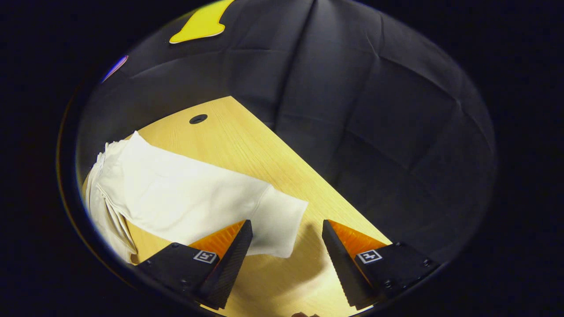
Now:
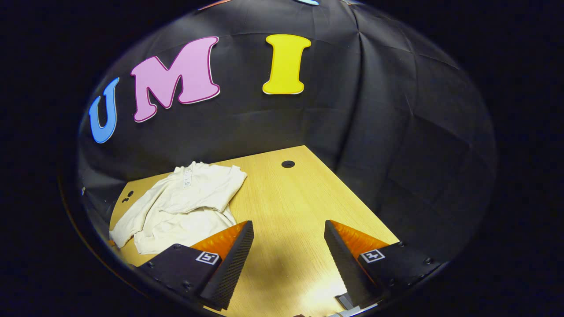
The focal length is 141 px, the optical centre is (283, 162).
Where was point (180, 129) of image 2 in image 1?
out of view
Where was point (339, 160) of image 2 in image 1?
[278, 110]
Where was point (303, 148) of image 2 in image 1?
[228, 99]
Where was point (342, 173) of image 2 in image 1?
[283, 128]
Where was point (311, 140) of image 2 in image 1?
[238, 88]
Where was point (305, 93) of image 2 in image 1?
[227, 34]
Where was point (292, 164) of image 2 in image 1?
[204, 117]
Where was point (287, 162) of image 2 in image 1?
[198, 117]
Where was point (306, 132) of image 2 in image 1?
[230, 78]
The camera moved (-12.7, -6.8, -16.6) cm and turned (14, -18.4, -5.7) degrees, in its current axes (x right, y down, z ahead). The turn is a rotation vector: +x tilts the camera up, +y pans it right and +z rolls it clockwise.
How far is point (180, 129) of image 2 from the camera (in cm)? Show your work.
In image 1: out of view, so can't triangulate
Depth ≈ 43.5 cm
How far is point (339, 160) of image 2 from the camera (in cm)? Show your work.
In image 1: (278, 110)
Lens distortion: too large to triangulate
Depth ≈ 69.3 cm
